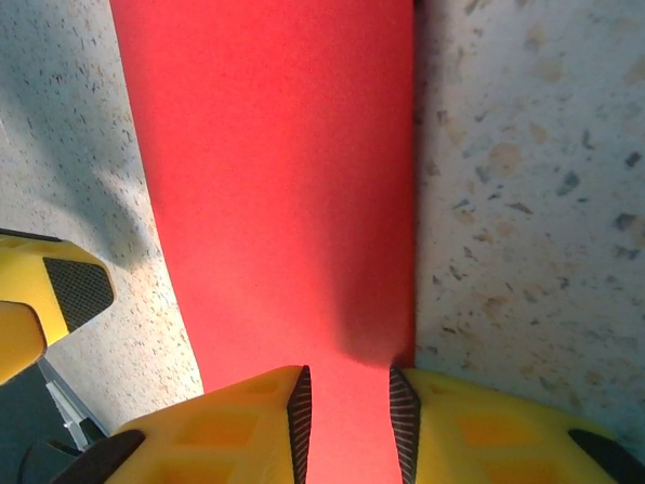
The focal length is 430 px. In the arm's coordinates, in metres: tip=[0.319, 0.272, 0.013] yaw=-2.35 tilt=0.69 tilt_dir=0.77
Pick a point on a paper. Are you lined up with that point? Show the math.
Paper: at (272, 159)
Where the gripper would land, going straight down: (369, 371)
Error right in the picture ≈ -0.027 m
Error up in the picture ≈ 0.045 m
Picture right, in the arm's axes = (cos(yaw), sin(yaw)) = (cos(-2.35), sin(-2.35)) = (-0.703, -0.711)
Picture up, in the arm's axes = (-sin(yaw), cos(yaw)) = (0.711, -0.703)
Move = error right × picture right + error up × picture up = -0.027 × (-0.703, -0.711) + 0.045 × (0.711, -0.703) = (0.051, -0.012) m
Goal = tip + move = (0.319, 0.272) + (0.051, -0.012) = (0.370, 0.260) m
Length of the move = √(0.051² + (-0.012)²) = 0.052 m
Lined up (within 0.02 m)? 0.052 ≥ 0.02, so no
